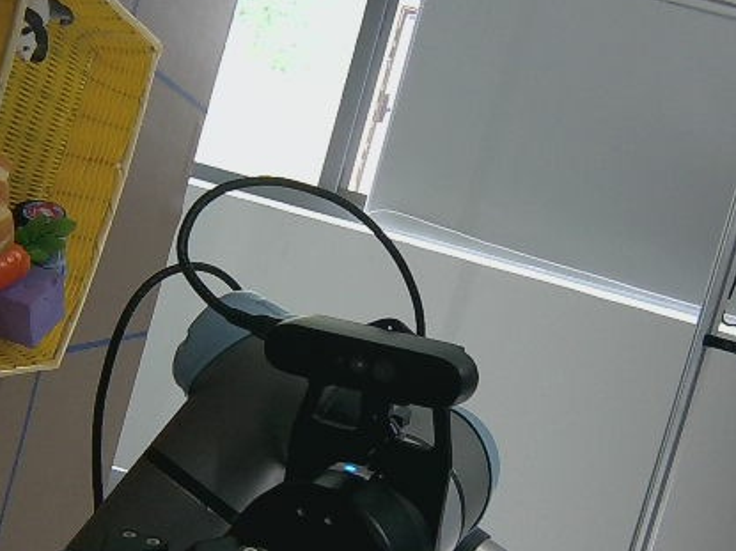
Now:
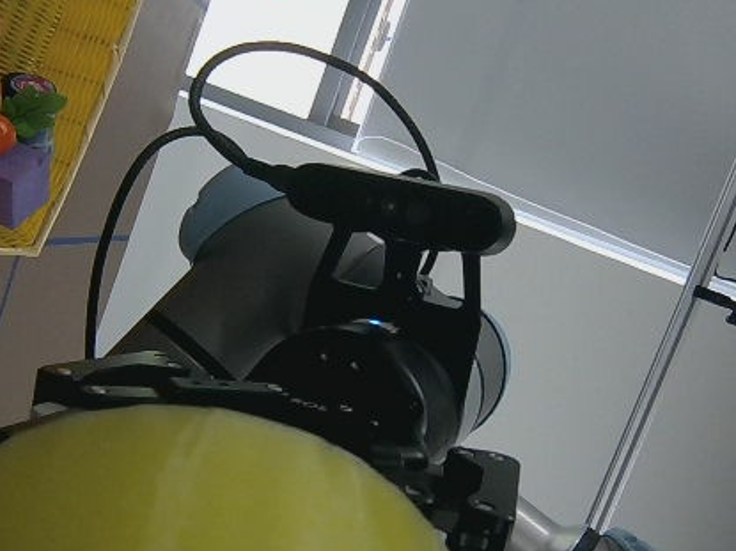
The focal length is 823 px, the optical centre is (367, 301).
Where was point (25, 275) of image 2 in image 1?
[47, 387]
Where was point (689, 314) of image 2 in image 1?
[701, 362]
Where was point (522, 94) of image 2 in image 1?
[520, 154]
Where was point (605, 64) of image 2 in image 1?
[599, 118]
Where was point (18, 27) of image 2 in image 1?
[27, 159]
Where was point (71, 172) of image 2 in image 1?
[85, 286]
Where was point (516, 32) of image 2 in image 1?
[509, 95]
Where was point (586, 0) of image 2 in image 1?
[573, 59]
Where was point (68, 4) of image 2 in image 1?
[72, 131]
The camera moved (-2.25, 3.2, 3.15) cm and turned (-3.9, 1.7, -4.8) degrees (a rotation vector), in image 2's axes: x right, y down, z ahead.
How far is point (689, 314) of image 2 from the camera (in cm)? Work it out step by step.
Match in image 1: (701, 362)
Lens distortion: small
With the camera's turn undone = (701, 362) rotated by (3.9, -1.7, 4.8) degrees = (668, 332)
Disparity in x = 668 − 689 = -21 px
Pixels from centre = 668 − 367 = 301 px
Depth = (focal length × move right − pixels from centre × move ahead) ÷ disparity = (823 × (-2.25) − 301 × 3.15) ÷ (-21) = (-1851.75 − 948.15) ÷ (-21) = -2799.9 ÷ (-21) = 133.3 cm
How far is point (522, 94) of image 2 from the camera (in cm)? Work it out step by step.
Match in image 1: (520, 154)
Lens distortion: small
With the camera's turn undone = (520, 154) rotated by (3.9, -1.7, 4.8) degrees = (511, 109)
Disparity in y = 109 − 94 = 15 px
Pixels from centre = 109 − 301 = -192 px
Depth = (focal length × move down − pixels from centre × move ahead) ÷ disparity = (823 × 3.2 − (-192) × 3.15) ÷ 15 = (2633.6 − (-604.8)) ÷ 15 = 3238.4 ÷ 15 = 215.9 cm
